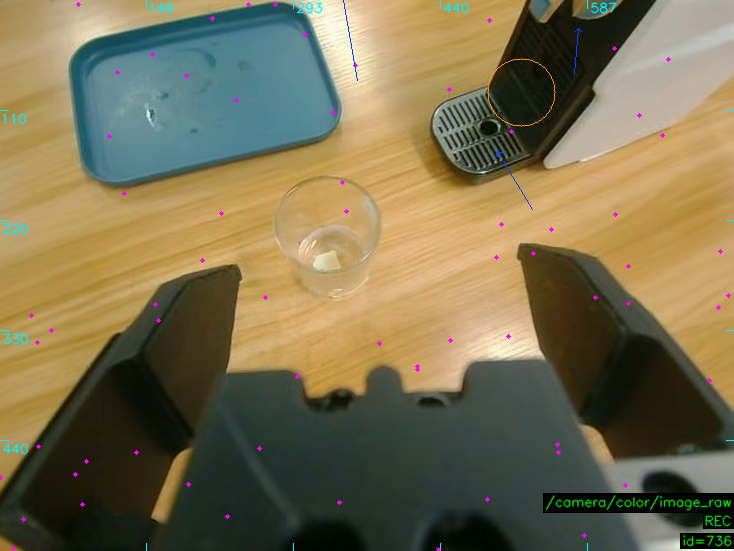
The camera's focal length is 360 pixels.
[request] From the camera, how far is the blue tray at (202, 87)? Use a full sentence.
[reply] The blue tray at (202, 87) has a depth from the camera of 36.9 cm.
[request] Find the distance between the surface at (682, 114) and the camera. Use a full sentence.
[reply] The picture puts the surface at (682, 114) at a depth of 36.6 cm.
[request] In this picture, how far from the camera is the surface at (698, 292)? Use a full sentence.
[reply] The picture puts the surface at (698, 292) at a depth of 33.6 cm.
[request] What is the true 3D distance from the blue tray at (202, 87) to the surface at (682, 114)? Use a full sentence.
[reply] Measured point to point, the blue tray at (202, 87) and the surface at (682, 114) are 48.2 cm apart.
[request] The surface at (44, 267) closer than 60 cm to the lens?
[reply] yes
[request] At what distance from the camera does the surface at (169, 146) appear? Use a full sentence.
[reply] Relative to the camera, the surface at (169, 146) sits at a depth of 34.8 cm.
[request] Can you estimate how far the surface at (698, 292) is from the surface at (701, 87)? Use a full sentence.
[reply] The vector from the surface at (701, 87) to the surface at (698, 292) has a length of 18.4 cm.
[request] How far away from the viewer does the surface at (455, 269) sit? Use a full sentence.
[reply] The camera depth at the surface at (455, 269) is 33.1 cm.
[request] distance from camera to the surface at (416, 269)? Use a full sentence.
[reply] The distance between the lens and the surface at (416, 269) is 32.9 cm.
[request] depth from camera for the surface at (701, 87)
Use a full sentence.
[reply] The surface at (701, 87) has a depth from the camera of 31.8 cm.
